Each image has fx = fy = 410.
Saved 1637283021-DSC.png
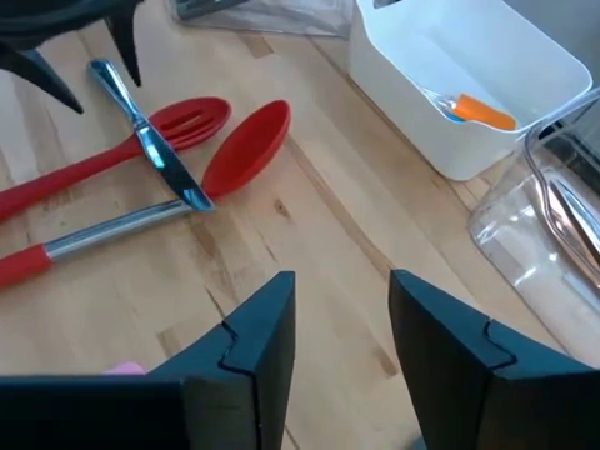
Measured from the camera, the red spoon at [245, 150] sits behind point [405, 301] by 22.9 centimetres.
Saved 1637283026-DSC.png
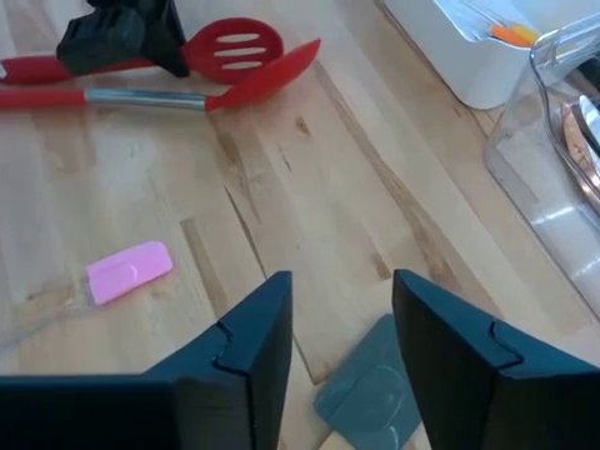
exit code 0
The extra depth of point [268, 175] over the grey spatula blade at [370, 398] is 7.6 centimetres.
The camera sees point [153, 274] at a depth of 30.4 centimetres.
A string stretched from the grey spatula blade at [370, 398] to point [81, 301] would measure 21.6 centimetres.
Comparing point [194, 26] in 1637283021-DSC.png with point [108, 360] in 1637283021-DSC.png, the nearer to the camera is point [108, 360] in 1637283021-DSC.png.
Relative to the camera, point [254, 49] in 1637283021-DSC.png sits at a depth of 42.3 centimetres.
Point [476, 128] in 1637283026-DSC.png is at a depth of 36.1 centimetres.
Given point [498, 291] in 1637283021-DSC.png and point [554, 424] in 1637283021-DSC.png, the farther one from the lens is point [498, 291] in 1637283021-DSC.png.
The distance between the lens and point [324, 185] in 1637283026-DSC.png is 33.8 centimetres.
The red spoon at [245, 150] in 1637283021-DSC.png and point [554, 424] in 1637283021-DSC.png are 29.6 centimetres apart.
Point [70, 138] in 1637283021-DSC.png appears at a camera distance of 34.7 centimetres.
